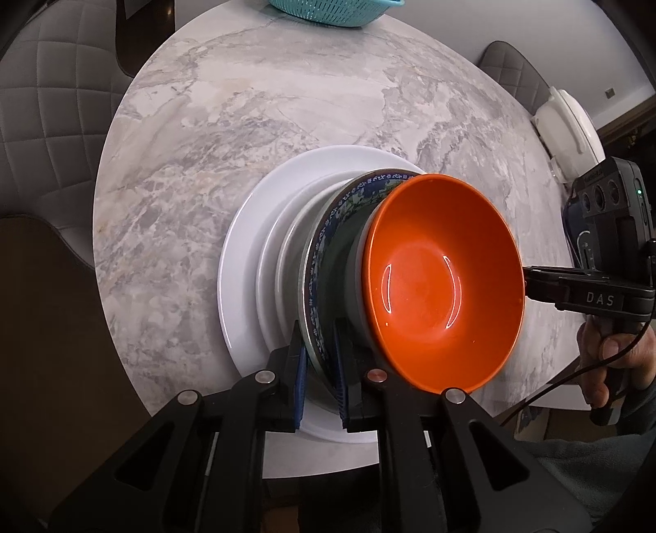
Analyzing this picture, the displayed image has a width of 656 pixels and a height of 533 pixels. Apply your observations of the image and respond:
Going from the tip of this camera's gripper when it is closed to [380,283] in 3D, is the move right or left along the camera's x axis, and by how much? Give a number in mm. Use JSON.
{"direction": "right", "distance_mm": 32}

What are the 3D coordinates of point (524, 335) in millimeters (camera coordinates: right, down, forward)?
(274, 97, 246)

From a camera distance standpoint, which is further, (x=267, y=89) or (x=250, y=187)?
(x=267, y=89)

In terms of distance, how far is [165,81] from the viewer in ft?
0.551

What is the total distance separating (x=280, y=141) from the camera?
0.622 ft

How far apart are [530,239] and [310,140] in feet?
1.164

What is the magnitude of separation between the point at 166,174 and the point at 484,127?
0.460 m

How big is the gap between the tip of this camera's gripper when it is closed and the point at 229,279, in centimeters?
5.7

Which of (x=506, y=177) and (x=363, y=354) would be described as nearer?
(x=363, y=354)

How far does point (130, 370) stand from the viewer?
0.401 ft

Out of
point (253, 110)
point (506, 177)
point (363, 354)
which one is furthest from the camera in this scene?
point (506, 177)

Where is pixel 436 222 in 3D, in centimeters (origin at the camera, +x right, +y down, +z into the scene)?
(6.8, -2.4, 13.7)

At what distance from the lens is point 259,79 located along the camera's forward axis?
19.9 centimetres

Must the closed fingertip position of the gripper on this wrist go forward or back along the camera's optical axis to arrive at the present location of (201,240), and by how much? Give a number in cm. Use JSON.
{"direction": "forward", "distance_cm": 2.5}

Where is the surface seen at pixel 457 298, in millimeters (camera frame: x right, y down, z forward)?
(88, 23, 144)

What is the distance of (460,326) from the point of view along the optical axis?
0.138 m

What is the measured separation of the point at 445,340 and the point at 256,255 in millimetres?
124

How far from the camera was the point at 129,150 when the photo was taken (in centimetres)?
14.8

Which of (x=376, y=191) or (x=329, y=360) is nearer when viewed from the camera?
(x=329, y=360)

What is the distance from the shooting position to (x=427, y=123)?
0.260 meters

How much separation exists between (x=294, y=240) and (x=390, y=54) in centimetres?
36.6

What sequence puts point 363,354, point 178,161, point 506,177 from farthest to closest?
point 506,177, point 178,161, point 363,354

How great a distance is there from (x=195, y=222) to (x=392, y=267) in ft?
0.426

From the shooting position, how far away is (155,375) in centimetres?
12.7

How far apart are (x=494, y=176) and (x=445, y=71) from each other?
24.7 centimetres

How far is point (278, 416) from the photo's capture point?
0.067 metres

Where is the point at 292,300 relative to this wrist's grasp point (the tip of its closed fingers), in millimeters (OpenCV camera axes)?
(-16, -13, 16)
